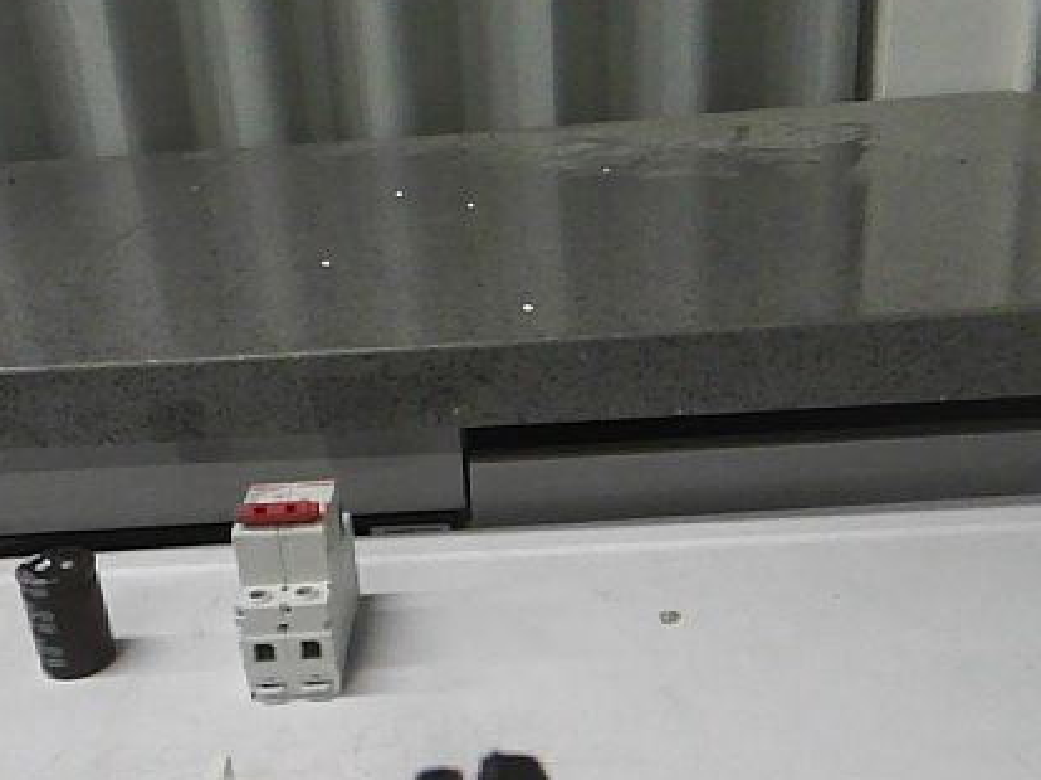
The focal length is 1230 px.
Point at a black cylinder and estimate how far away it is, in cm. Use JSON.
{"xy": [61, 592], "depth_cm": 48.6}
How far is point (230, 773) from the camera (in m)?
0.417
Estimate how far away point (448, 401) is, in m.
0.554
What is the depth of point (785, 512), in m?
0.587
